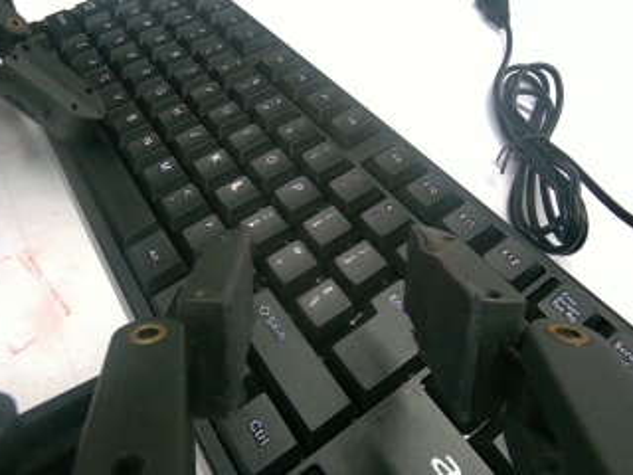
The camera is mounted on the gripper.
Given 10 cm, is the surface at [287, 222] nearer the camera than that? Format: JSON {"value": false}
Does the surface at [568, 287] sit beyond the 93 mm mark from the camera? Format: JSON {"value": true}
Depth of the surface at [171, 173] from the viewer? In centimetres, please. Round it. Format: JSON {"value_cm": 17}
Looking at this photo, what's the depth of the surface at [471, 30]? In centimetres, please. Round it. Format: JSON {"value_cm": 27}
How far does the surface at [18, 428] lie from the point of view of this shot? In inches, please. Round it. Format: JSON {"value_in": 2}
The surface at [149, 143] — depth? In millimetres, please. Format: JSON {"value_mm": 183}
